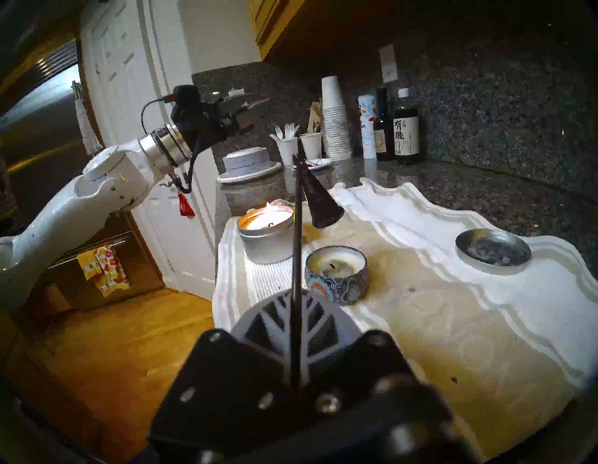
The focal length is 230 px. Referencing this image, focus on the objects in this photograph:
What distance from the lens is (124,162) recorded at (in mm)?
332

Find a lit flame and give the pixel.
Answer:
[268,206]

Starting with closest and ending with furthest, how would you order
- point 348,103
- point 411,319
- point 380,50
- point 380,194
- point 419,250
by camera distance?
point 411,319, point 419,250, point 380,194, point 380,50, point 348,103

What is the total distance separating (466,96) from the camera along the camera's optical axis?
454 millimetres

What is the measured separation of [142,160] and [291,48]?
810mm

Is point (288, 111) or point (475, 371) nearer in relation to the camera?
point (475, 371)

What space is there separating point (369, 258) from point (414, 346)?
114mm

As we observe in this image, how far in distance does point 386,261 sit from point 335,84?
2.441 feet

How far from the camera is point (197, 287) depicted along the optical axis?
5.418 ft

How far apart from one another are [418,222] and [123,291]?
2.246 metres

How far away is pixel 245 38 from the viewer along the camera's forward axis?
2.821ft

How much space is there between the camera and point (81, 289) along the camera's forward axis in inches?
64.60

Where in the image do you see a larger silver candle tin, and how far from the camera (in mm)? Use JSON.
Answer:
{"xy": [265, 233], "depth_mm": 277}

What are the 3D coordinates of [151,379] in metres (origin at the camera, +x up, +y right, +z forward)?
(-0.821, -0.791, 1.084)

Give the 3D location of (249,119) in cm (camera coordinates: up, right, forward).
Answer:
(18.5, -7.6, 36.9)

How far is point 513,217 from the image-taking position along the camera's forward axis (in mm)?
281

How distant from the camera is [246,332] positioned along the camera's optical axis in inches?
3.30

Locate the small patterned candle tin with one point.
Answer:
(336,272)

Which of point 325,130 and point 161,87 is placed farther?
point 161,87

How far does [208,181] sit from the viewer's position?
1099mm
